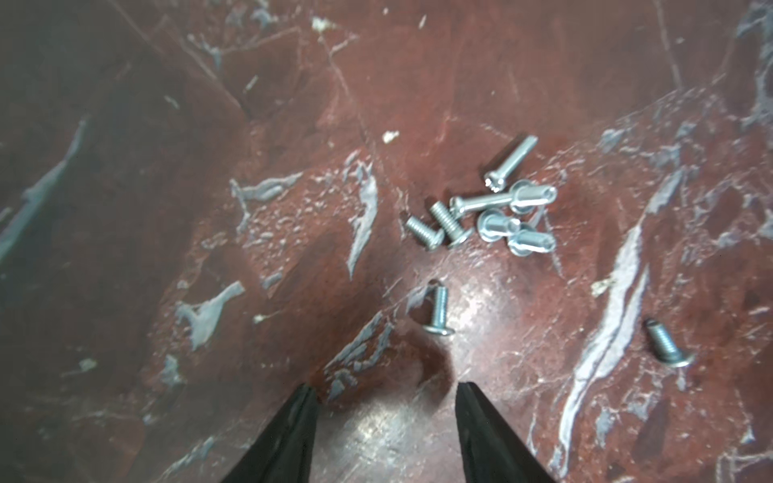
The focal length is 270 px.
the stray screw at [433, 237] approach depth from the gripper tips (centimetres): 2
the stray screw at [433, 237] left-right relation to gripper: right
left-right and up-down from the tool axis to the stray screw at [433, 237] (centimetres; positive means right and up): (2, 5)
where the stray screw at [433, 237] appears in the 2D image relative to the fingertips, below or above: above
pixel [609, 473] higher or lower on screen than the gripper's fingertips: lower
